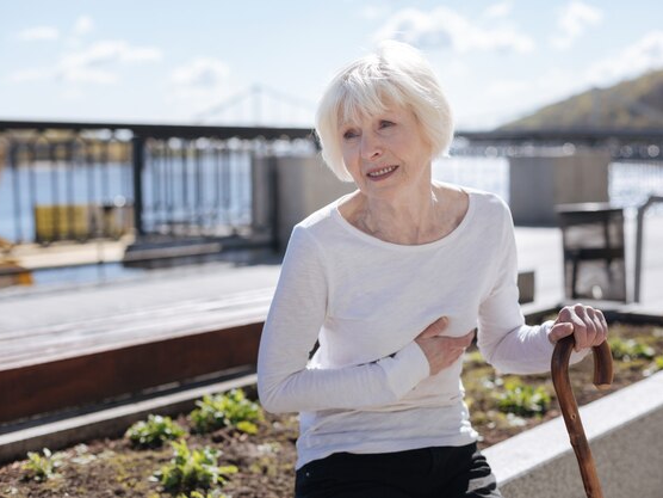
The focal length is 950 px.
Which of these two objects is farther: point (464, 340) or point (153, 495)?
point (153, 495)

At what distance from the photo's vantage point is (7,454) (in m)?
3.09

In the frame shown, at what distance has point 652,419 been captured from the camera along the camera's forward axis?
347cm

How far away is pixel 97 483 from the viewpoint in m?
2.97

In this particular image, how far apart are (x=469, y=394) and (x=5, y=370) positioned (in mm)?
1970

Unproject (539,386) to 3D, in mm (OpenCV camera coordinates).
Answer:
(959, 632, 4371)

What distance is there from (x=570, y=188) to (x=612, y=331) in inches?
357

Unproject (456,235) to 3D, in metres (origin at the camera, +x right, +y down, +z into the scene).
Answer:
(0.31, -0.03, 2.38)

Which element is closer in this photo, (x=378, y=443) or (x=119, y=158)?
(x=378, y=443)

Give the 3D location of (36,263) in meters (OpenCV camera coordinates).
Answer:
(-2.63, 0.13, 8.46)

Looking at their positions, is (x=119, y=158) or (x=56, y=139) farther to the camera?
(x=119, y=158)

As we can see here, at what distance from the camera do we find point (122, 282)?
7.64 meters

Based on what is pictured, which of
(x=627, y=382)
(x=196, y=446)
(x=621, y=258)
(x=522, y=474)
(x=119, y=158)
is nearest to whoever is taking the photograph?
(x=522, y=474)

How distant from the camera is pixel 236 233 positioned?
1071 centimetres

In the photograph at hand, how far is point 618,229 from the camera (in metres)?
6.09

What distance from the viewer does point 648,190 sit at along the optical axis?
24.7 metres

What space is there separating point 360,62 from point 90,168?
802cm

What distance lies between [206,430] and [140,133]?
6283mm

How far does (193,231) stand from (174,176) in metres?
0.76

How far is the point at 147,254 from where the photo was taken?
8.91 m

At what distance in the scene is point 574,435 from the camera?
2.15 metres

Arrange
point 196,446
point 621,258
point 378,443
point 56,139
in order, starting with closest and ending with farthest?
point 378,443
point 196,446
point 621,258
point 56,139

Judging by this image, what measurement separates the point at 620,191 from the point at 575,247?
62.1ft
